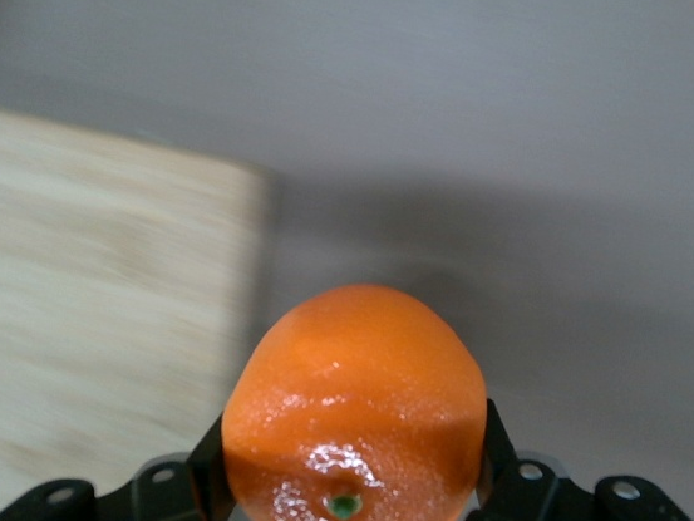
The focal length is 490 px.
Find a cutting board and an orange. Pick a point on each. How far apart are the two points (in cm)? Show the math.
Cutting board: at (124, 242), depth ≈ 24.1 cm
Orange: at (353, 429), depth ≈ 11.0 cm
Gap in the image plane ≈ 13.0 cm
Depth gap = 24.1 − 11.0 = 13.1 cm
Distance = √(gap in the image plane² + depth gap²) = √(13.0² + 13.1²) = 18.5 cm
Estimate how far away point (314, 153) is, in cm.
23.7
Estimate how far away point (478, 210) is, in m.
0.238
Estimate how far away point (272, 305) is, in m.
0.257
